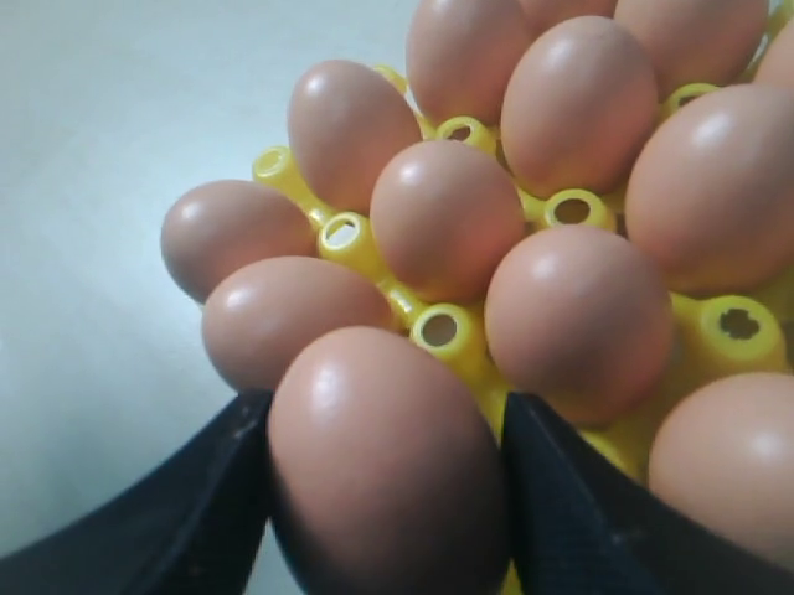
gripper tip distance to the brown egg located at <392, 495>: 3 cm
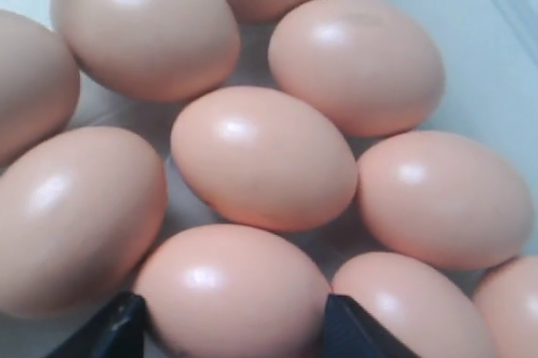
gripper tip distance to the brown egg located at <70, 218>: 5 cm
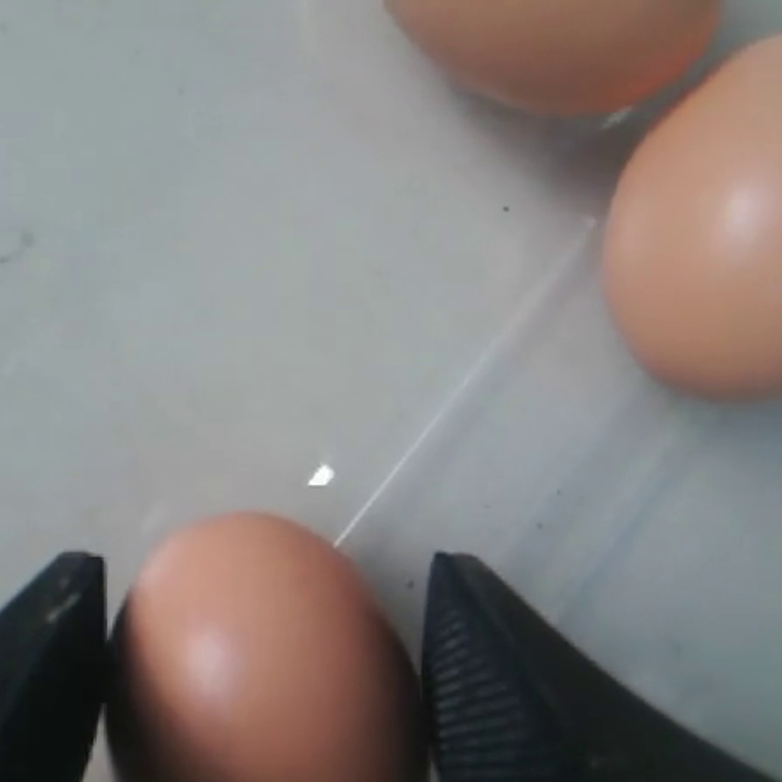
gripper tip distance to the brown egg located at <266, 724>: 2 cm
